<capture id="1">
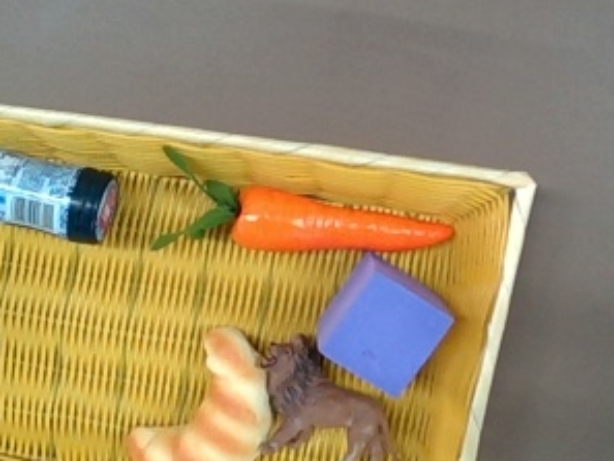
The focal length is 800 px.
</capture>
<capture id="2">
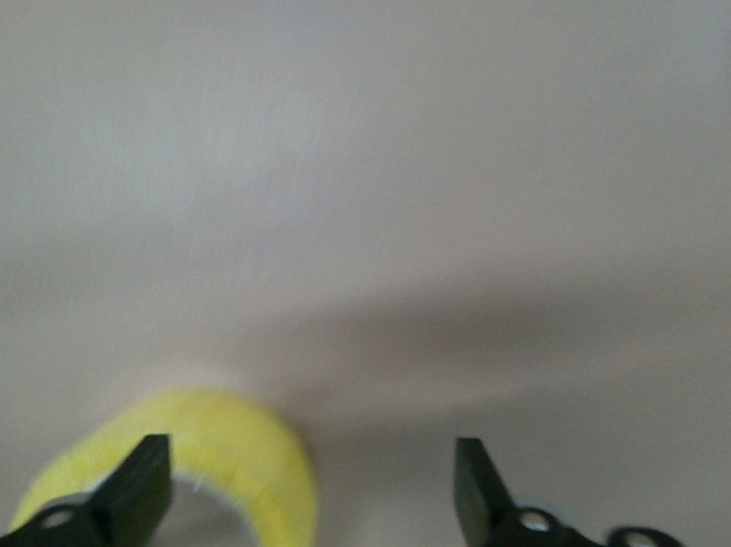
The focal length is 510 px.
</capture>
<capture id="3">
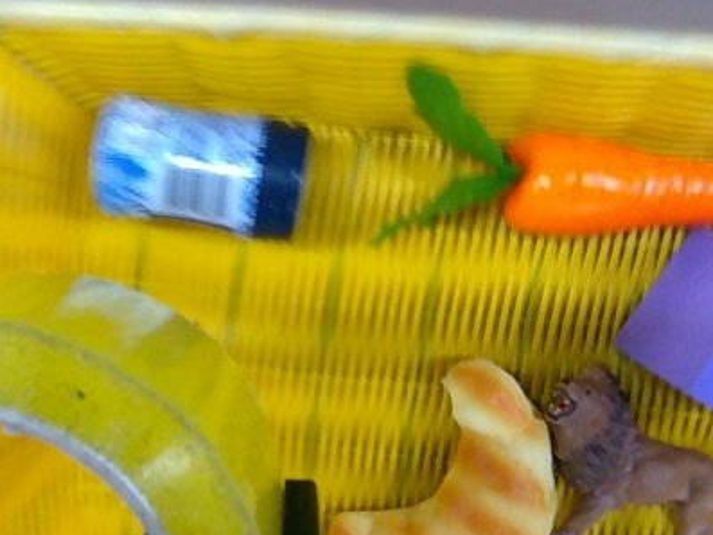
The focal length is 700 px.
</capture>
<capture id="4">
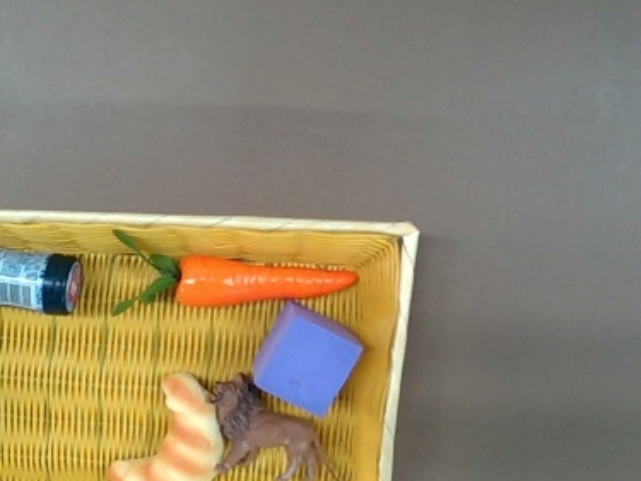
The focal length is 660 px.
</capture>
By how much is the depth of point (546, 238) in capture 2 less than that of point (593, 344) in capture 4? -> 13.2 in.
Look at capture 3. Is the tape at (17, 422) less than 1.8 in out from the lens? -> Nope.
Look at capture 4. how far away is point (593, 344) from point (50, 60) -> 19.8 in.
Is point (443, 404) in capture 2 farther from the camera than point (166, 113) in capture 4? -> Nope.
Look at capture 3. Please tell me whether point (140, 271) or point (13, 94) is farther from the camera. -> Point (140, 271).
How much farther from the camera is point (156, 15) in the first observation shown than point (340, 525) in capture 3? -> 8.1 in.
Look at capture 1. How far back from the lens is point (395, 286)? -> 19.0 in.
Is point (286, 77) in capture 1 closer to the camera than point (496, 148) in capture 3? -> Nope.
